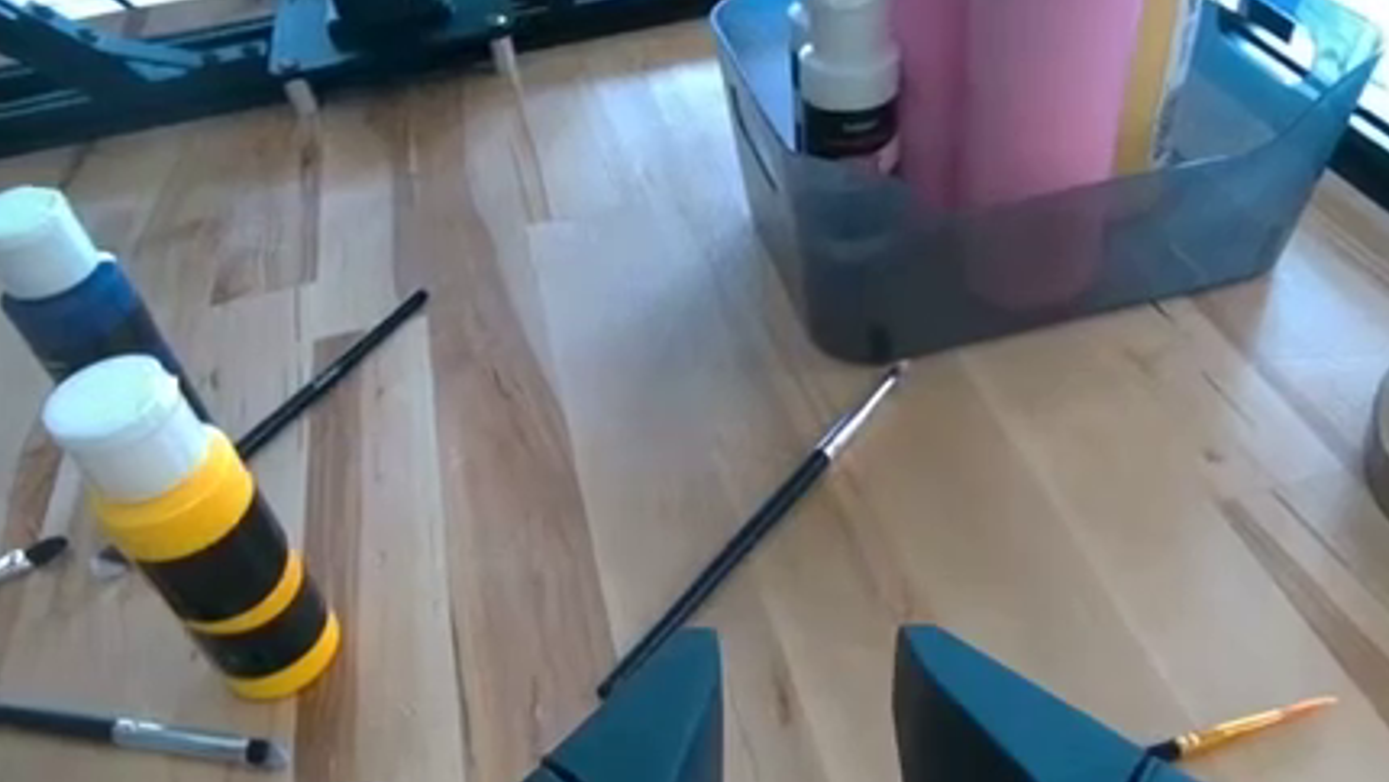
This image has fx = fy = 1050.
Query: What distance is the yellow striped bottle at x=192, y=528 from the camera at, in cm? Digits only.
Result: 24.2
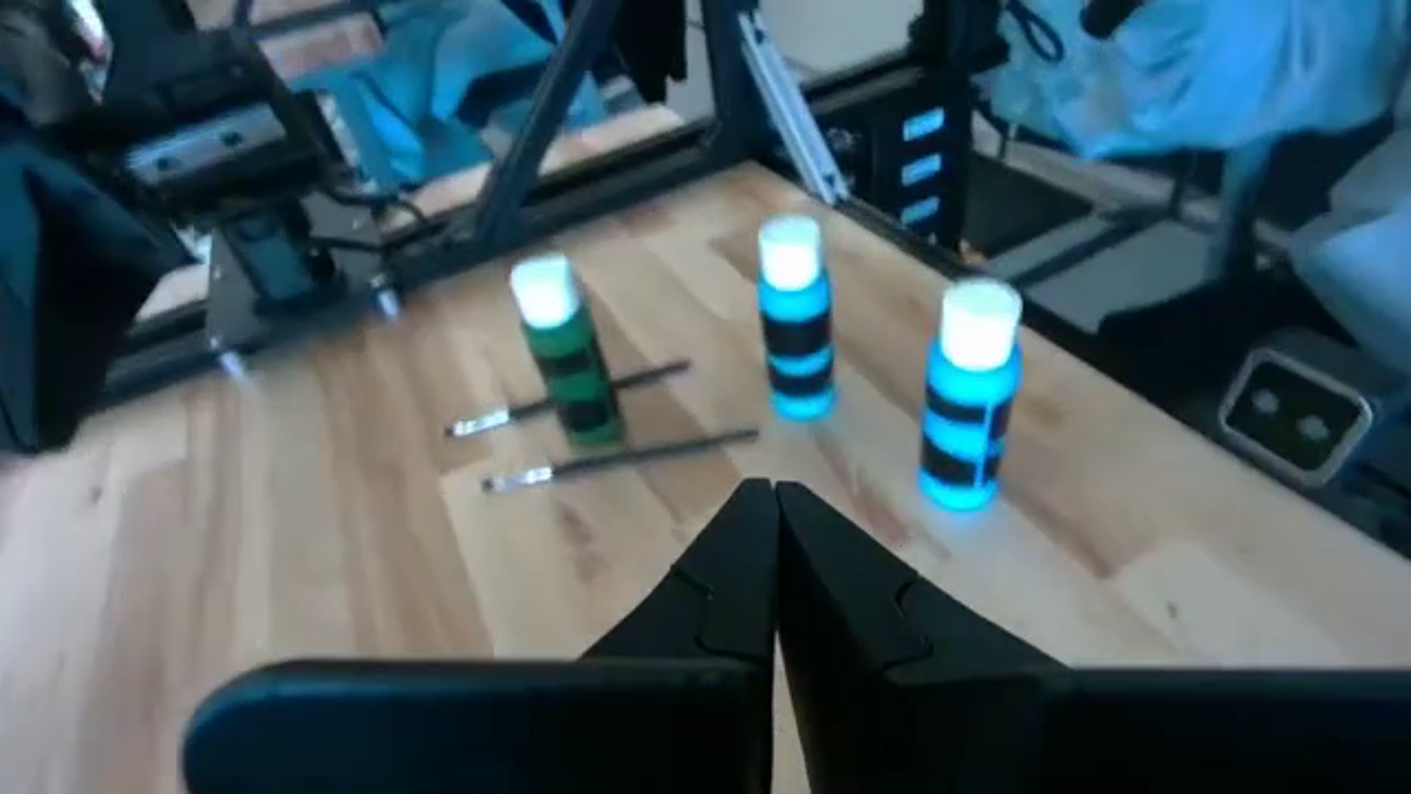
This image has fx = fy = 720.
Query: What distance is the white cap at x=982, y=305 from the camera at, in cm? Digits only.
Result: 25.2
